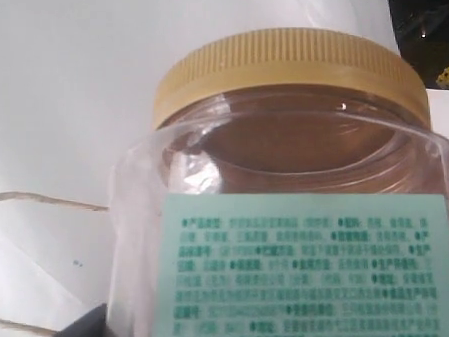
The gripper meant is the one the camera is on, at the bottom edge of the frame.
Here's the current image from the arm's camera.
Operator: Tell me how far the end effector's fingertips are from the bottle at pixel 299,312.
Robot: approx 4.3 cm
